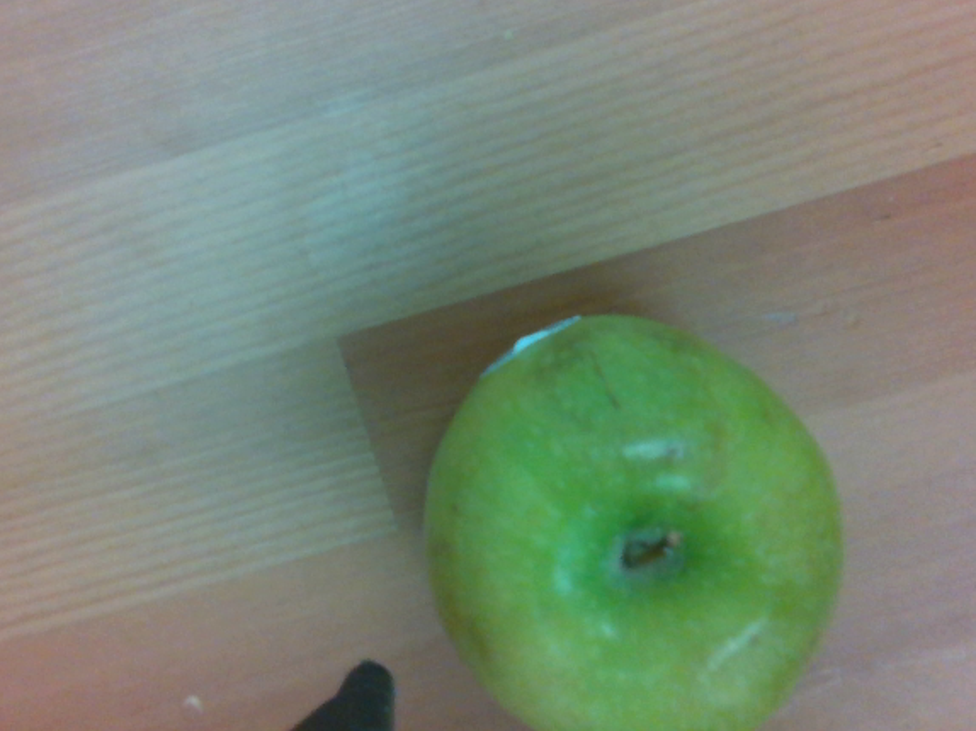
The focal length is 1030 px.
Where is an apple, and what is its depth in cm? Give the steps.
Location: (633, 524)
Edges: (424, 523), (840, 523)
Apparent size = 840 - 424 = 416 px
True size: about 6.4 cm
Distance = focal length * true size / apparent size = 1030 * 6.4 / 416 = 15.8 cm
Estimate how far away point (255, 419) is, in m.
0.195
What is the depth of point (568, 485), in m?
0.149
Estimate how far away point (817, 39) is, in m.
0.188
